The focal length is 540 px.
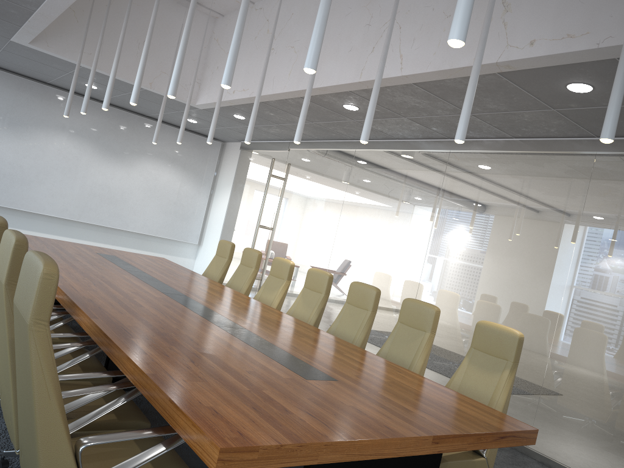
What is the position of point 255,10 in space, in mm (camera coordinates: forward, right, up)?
(8074, -851, 3346)

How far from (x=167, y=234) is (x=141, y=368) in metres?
9.88

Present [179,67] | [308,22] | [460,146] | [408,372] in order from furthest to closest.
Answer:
[460,146] > [308,22] > [179,67] > [408,372]

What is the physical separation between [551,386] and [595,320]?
2.77 feet

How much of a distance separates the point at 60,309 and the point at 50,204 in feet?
13.7

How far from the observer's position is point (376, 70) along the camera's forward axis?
5.59 m

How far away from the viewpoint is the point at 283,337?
446 cm

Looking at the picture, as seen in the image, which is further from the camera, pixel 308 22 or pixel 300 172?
pixel 300 172

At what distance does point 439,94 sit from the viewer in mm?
5608

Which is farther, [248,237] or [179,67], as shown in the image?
[248,237]

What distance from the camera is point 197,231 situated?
12.7m

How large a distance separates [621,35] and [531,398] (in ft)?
12.7

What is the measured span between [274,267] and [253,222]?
13.8 feet

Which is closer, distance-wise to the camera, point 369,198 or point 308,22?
point 308,22

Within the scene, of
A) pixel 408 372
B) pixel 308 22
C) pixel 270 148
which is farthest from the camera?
pixel 270 148

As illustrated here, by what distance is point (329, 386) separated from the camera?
3.29 meters

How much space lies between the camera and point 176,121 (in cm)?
1156

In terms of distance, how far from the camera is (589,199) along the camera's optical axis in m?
5.80

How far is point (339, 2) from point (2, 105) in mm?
7159

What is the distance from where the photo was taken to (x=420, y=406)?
3.32 metres

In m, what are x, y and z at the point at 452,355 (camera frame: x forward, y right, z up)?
(6.78, 1.76, -1.53)

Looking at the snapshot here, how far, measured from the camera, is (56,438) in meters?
2.24

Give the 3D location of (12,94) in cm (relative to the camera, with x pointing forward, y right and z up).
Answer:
(1017, -563, 262)
